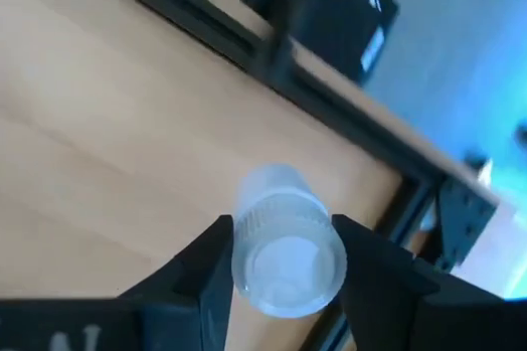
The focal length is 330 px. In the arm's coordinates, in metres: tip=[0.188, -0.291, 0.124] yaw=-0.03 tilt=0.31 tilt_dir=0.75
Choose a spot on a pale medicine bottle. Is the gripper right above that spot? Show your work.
Pale medicine bottle: pixel (286, 256)
Going straight down, the gripper lands at: (278, 233)
Gap right in the picture ~ -0.006 m (measured in the arm's xy plane; from this camera angle, the point appears right of the landing spot)
Gap up in the picture ~ 0.002 m
Picture right, in the arm's axes = (cos(yaw), sin(yaw)) = (cos(-0.03), sin(-0.03)) = (1.000, -0.030)
Picture up, in the arm's axes = (-sin(yaw), cos(yaw)) = (0.030, 1.000)
Move = gap right * picture right + gap up * picture up = -0.006 * (1.000, -0.030) + 0.002 * (0.030, 1.000) = (-0.006, 0.002) m
Target = tip + move = (0.188, -0.291) + (-0.006, 0.002) = (0.182, -0.289) m
Length of the move = sqrt((-0.006)**2 + 0.002**2) = 0.006 m
Lined up (within 0.02 m)? 0.006 < 0.02, so yes
